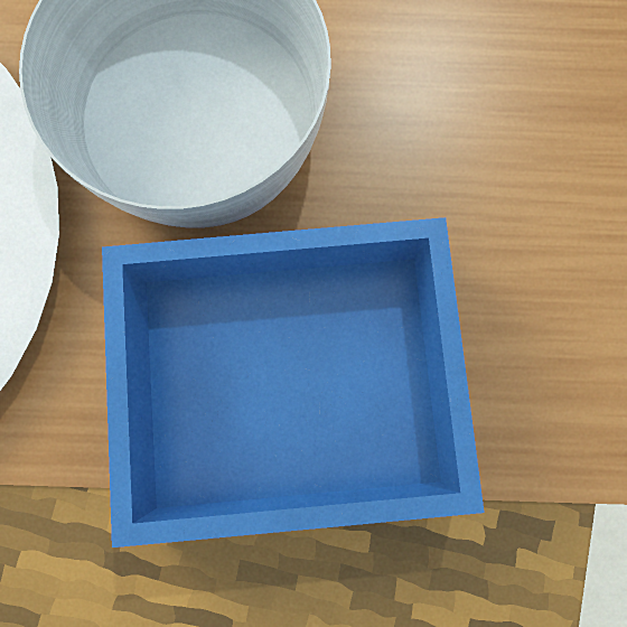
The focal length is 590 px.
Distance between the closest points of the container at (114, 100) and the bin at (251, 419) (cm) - 1.0 cm
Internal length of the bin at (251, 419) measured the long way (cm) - 12.7 cm
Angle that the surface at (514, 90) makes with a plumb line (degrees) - 90 deg
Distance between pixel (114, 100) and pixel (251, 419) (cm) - 17.2 cm
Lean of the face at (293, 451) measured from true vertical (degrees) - 90 deg
